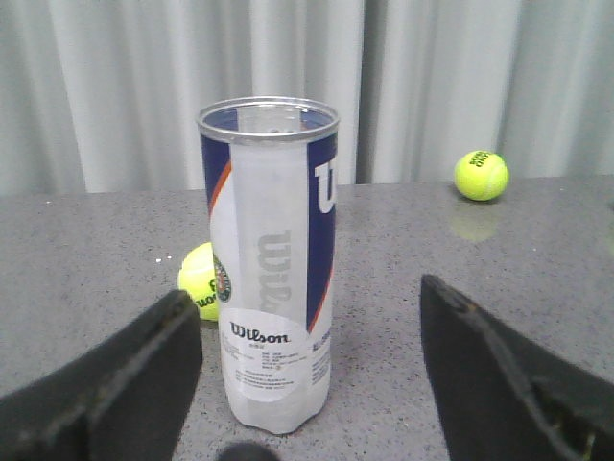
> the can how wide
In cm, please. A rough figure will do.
7
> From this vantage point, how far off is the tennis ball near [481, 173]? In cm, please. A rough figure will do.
61
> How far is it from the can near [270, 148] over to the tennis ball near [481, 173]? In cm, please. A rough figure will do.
45
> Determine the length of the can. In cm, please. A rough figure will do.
21
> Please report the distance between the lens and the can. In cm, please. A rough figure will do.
22
